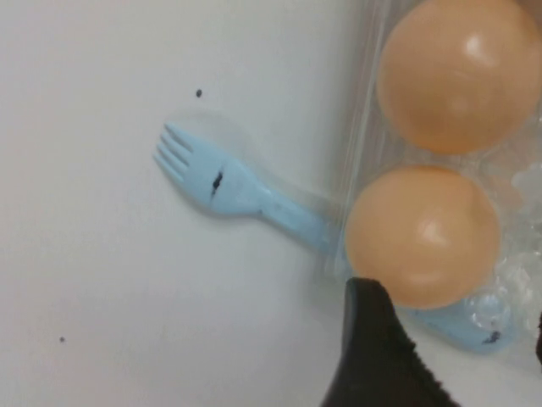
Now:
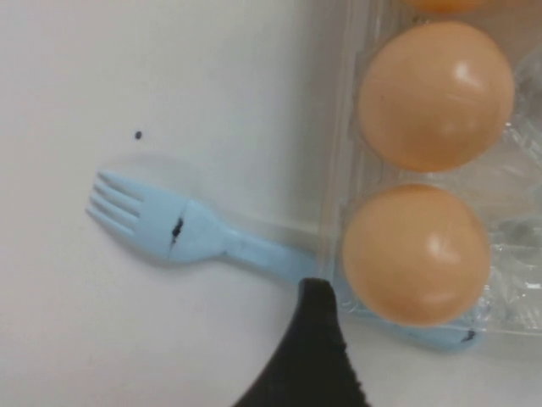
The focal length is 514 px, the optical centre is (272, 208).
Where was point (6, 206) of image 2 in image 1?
[93, 144]
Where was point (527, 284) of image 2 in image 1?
out of view
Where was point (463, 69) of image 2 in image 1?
[475, 42]
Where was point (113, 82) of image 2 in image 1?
[185, 43]
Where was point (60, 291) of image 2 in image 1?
[126, 224]
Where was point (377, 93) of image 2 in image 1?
[392, 65]
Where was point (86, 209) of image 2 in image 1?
[153, 155]
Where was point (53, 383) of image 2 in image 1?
[114, 302]
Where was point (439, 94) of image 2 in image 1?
[446, 68]
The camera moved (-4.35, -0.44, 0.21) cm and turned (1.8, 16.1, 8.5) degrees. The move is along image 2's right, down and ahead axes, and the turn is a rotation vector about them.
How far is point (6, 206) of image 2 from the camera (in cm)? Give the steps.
Match in image 1: (93, 144)
Lens distortion: small
Without the rotation = (93, 144) rotated by (-1.8, -16.1, -8.5) degrees = (-99, 195)
Shift in x = -99 - 6 = -105 px
Pixels from centre = -99 - 272 = -371 px
Depth = (focal length * move right - pixels from centre * move ahead) / shift = (514 * (-4.35) - (-371) * 0.21) / (-105) = (-2235.9 - (-77.91)) / (-105) = -2157.99 / (-105) = 20.6 cm
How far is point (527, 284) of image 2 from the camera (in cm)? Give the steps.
Match in image 1: out of view, so can't triangulate
Estimated depth ~ 20.7 cm
